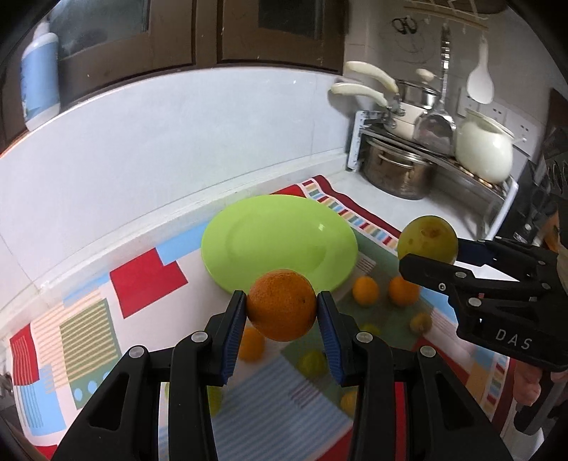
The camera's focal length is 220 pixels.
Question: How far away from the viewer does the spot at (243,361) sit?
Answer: 19.5 centimeters.

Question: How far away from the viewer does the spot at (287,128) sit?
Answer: 36.7 centimeters.

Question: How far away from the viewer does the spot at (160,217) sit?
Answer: 29.3 centimeters.

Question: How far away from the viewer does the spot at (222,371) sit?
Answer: 6.0 centimeters.

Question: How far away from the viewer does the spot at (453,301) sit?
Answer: 8.6 centimeters.

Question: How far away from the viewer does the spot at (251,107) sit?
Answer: 29.6 centimeters.

